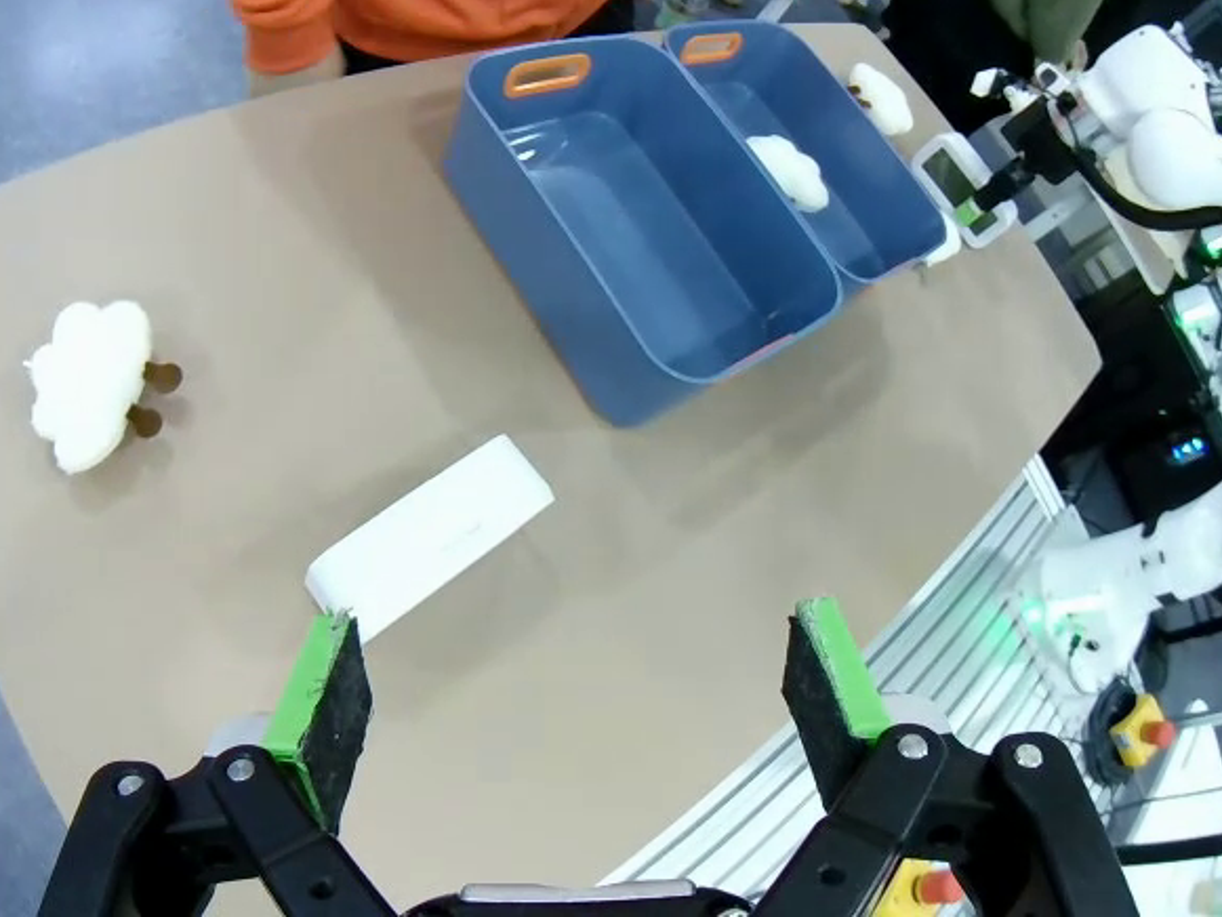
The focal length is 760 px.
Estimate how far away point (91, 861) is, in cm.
7.0
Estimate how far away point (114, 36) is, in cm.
150.8
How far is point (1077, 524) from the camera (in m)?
0.913
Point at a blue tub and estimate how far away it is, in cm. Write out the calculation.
Pixel: (665, 266)
Endpoints: (525, 47), (733, 371)
Size in the image = √((733 − 525)² + (371 − 47)²) = 385 px
Physical size ≈ 29.7 cm
Depth = focal length × physical size ÷ size in the image = 760 × 29.7 ÷ 385 = 58.6 cm
